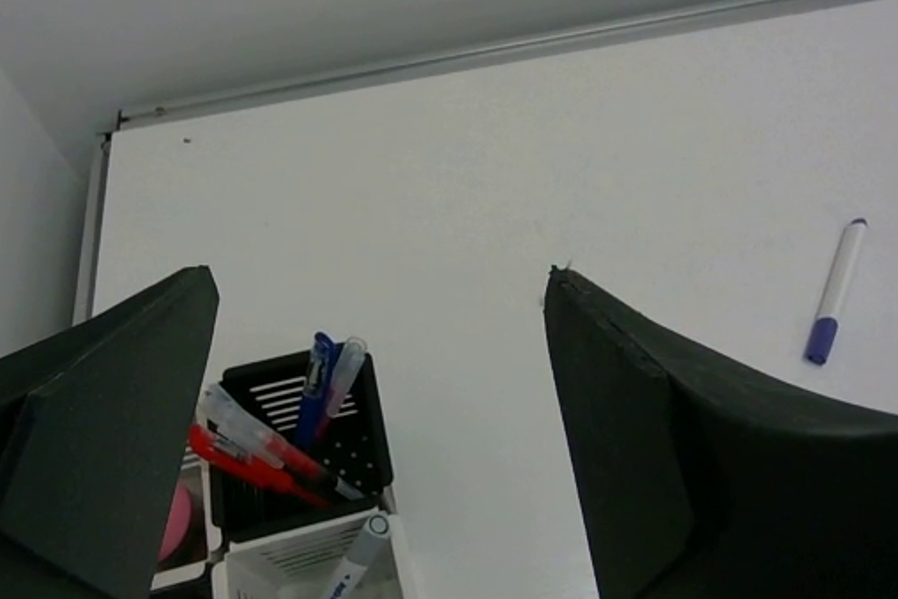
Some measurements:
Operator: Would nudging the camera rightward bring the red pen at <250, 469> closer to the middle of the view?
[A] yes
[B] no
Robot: B
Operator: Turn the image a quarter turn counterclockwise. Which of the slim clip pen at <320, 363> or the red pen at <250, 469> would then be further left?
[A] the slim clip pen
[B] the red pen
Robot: A
